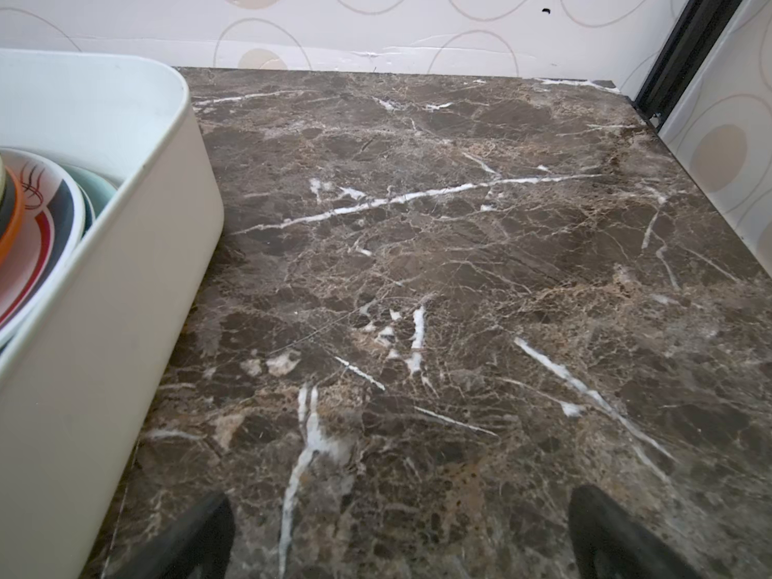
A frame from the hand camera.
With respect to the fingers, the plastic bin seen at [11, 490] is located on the left.
